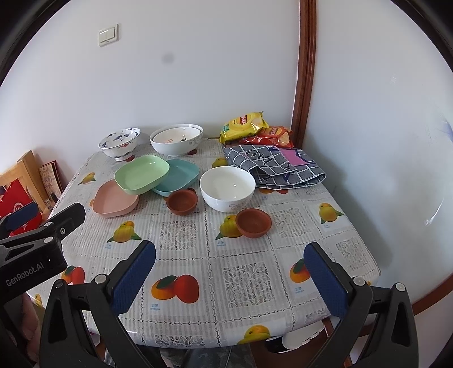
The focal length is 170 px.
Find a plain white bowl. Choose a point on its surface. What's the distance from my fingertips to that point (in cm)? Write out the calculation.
Where the fingertips would meet: pixel (231, 241), depth ~ 12.9 cm
Plain white bowl: pixel (227, 188), depth ~ 42.3 cm
Forward = object depth - fingertip depth = 42.3 - 12.9 = 29.4 cm
Right of the fingertips ~ -0.8 cm
Down from the fingertips ~ -4.8 cm
Distance = sqrt(forward**2 + right**2 + down**2) = sqrt(29.4**2 + (-0.8)**2 + (-4.8)**2) = 29.8 cm
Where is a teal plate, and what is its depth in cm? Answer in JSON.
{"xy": [183, 173], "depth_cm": 49.5}
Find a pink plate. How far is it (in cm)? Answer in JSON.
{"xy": [110, 202], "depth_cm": 39.2}
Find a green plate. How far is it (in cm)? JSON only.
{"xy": [145, 173], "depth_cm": 44.3}
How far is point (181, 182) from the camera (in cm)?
46.3
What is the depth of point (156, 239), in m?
0.329
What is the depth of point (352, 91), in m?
0.395
